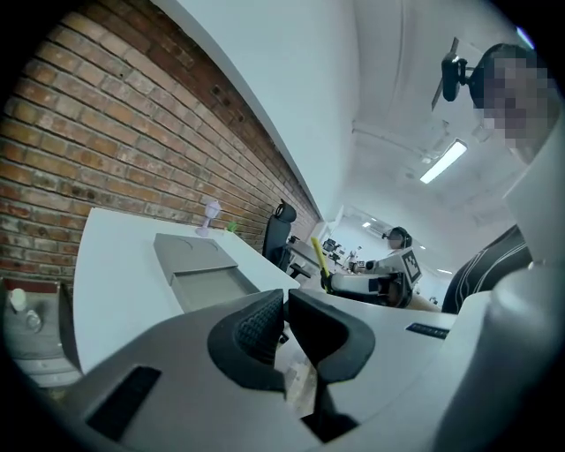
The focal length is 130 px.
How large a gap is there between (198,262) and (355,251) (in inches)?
195.59

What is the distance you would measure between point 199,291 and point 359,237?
4974 millimetres

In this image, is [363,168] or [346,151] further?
[363,168]

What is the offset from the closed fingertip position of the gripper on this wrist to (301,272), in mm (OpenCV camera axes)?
(177, 439, 1207)

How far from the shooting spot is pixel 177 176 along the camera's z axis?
0.465 meters

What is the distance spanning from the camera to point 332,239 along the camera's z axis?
4.685 m

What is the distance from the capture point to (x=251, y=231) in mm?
1143

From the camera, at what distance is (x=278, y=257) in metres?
1.053

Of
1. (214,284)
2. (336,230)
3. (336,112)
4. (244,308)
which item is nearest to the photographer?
(244,308)

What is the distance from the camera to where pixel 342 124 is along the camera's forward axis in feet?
4.357

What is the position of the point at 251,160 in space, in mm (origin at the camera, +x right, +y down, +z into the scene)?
(-201, -402, 771)

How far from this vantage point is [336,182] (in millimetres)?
2452

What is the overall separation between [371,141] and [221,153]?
279.2cm

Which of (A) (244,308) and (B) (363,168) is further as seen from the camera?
(B) (363,168)

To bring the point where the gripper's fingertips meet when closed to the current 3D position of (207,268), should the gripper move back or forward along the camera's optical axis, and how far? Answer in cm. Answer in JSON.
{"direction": "forward", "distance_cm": 23.6}

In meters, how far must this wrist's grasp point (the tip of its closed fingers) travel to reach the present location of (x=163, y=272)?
0.370

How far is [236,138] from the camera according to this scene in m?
0.608

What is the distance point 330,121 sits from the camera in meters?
1.069

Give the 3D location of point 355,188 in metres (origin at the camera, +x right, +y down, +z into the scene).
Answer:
(1.931, -0.972, 3.264)

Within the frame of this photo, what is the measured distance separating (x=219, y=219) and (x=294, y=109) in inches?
31.85

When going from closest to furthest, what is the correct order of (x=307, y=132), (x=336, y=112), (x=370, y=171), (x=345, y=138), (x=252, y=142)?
(x=252, y=142) → (x=307, y=132) → (x=336, y=112) → (x=345, y=138) → (x=370, y=171)

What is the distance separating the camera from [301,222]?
2.302 m

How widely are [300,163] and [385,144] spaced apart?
2.205 metres

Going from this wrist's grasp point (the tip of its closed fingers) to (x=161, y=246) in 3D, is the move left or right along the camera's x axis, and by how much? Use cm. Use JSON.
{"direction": "left", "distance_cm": 34.8}

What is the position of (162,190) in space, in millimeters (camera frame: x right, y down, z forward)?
(-507, -145, 438)

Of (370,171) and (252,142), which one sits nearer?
(252,142)

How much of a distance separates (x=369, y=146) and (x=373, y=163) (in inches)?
22.55
